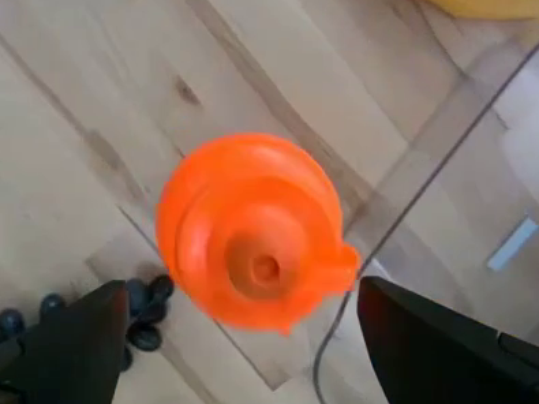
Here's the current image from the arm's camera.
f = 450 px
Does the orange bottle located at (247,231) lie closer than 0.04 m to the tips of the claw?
yes
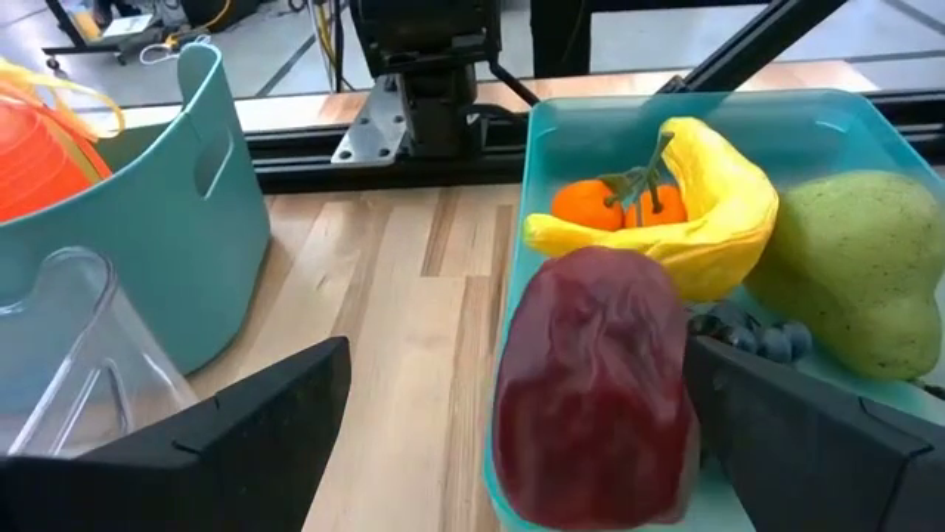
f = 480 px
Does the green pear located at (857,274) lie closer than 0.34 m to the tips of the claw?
yes
